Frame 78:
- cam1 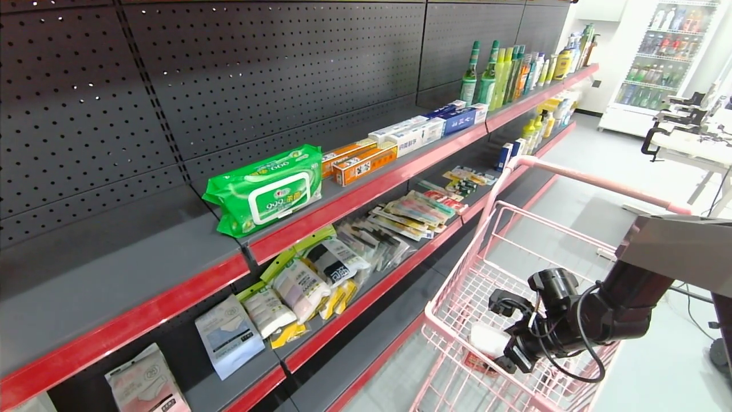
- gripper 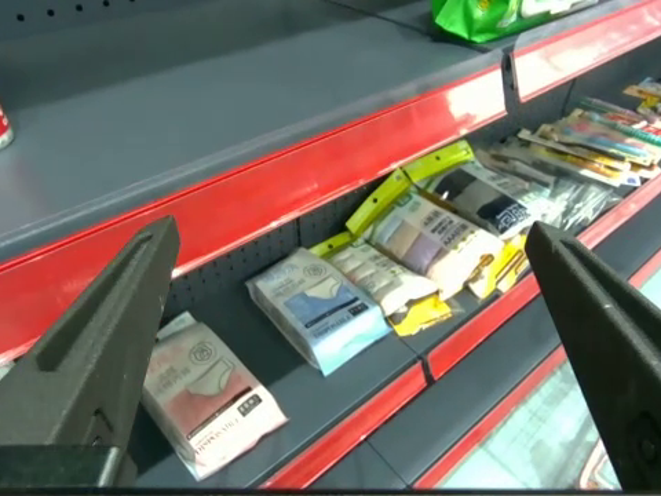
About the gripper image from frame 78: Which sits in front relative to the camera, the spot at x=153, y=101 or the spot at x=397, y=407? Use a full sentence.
Out of the spot at x=153, y=101 and the spot at x=397, y=407, closest to the camera is the spot at x=153, y=101.
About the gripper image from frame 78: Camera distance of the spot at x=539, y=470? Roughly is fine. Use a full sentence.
Along the camera's viewing axis, the spot at x=539, y=470 is 1018 millimetres out.
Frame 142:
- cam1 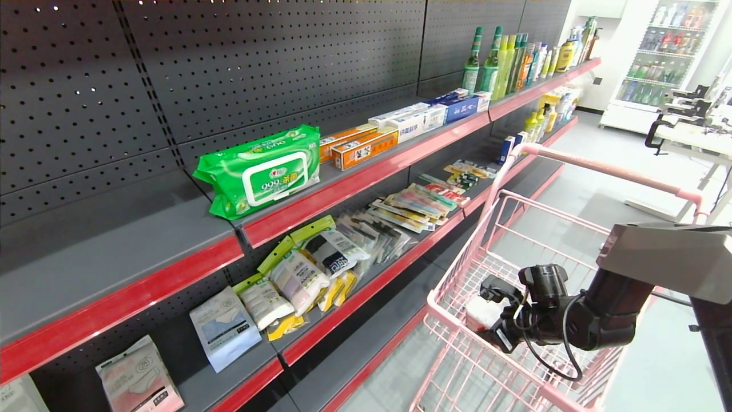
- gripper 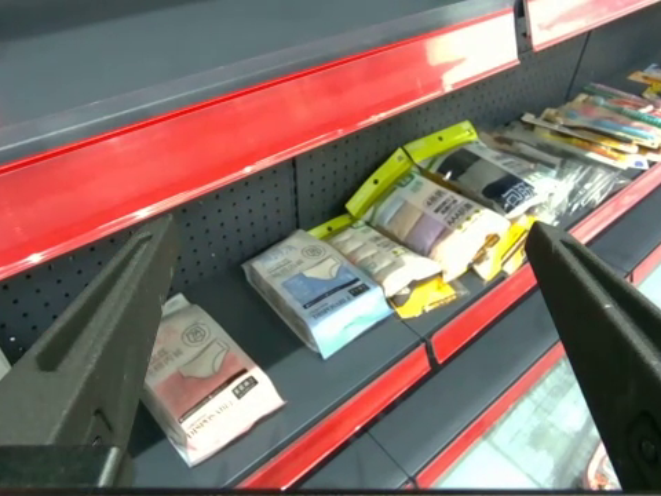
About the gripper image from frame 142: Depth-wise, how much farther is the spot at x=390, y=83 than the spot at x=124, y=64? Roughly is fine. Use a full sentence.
The depth of the spot at x=390, y=83 exceeds that of the spot at x=124, y=64 by 50 millimetres.
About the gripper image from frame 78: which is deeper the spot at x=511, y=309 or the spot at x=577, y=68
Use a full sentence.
Measured from the camera, the farther of the spot at x=511, y=309 and the spot at x=577, y=68 is the spot at x=511, y=309.
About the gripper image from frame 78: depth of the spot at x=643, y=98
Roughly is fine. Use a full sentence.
Measured from the camera, the spot at x=643, y=98 is 1233 millimetres away.
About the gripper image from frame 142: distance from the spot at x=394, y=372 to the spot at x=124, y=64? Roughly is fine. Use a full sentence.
A string stretched from the spot at x=394, y=372 to the spot at x=124, y=64 would measure 481 millimetres.
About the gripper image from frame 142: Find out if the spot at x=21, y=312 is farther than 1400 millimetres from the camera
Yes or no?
No
